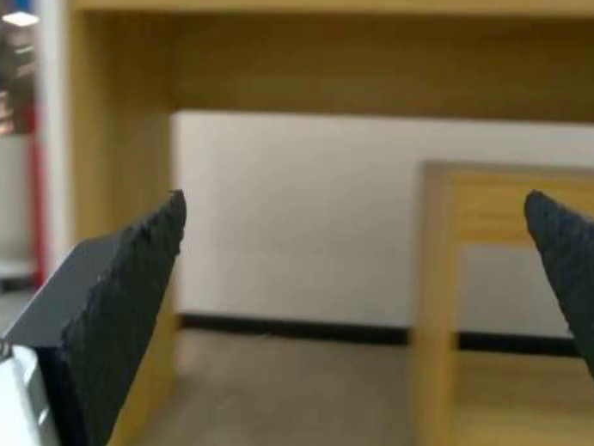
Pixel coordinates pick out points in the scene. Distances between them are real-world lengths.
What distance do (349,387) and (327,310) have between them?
0.27 m

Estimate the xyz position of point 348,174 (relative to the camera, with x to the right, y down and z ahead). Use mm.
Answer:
(160, -115, 1278)

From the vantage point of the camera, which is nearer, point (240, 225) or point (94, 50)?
point (94, 50)

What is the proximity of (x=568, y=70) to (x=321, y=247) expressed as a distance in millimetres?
757

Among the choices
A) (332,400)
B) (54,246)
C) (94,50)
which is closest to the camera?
(94,50)

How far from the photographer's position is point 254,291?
1381 mm

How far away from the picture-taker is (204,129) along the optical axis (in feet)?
4.40

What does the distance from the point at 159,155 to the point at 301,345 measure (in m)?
0.63

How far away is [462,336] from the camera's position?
125.6 centimetres

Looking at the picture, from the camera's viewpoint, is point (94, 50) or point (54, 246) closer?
point (94, 50)

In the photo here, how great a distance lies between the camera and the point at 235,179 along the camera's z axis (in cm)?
134.3

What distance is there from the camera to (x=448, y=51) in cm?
91.8

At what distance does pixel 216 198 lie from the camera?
1.36 meters

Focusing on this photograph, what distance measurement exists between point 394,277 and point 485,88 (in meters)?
0.53

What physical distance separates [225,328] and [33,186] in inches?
36.09

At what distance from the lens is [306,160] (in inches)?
50.98

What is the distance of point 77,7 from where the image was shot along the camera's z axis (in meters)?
0.69

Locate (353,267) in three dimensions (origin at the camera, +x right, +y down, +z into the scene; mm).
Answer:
(180, 104, 1312)

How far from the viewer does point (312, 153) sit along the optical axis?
1288 mm

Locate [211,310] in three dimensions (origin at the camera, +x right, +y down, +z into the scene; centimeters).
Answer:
(-28.4, 21.7, 141.9)

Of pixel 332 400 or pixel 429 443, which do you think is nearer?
pixel 429 443

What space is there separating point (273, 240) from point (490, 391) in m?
0.72

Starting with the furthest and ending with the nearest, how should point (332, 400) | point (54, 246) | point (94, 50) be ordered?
1. point (54, 246)
2. point (332, 400)
3. point (94, 50)
